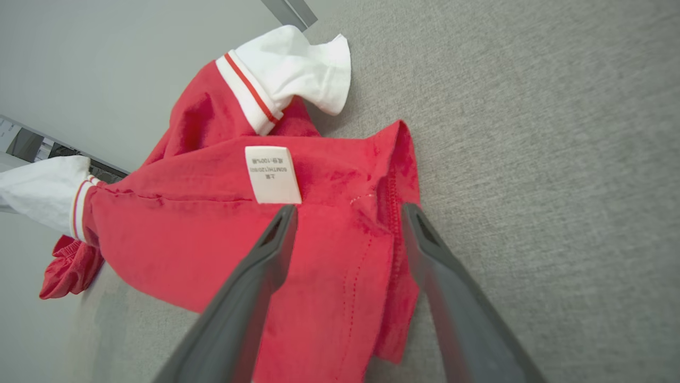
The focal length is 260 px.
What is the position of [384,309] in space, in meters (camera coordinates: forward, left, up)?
(0.108, -0.018, -0.049)

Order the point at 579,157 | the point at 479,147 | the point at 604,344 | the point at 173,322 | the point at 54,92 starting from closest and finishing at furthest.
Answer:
the point at 604,344, the point at 579,157, the point at 479,147, the point at 173,322, the point at 54,92

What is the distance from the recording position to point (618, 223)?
0.274 ft

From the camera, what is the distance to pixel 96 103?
2.689 feet

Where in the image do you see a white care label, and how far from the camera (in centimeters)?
[272, 175], 13.9 centimeters

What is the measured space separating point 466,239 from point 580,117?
67 mm

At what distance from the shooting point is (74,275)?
39.0 centimetres

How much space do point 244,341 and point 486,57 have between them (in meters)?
0.168

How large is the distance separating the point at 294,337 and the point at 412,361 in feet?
0.174

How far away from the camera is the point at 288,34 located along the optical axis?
196 mm

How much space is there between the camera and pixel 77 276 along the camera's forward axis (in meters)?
0.394

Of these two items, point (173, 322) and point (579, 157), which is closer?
point (579, 157)

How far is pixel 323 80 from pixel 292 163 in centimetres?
6.7

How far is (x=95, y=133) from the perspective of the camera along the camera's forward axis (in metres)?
0.933

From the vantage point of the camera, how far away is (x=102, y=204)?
0.692ft

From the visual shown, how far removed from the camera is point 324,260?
127mm

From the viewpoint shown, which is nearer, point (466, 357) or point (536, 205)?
point (466, 357)

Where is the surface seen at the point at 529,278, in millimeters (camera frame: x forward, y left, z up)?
(93, -69, -32)
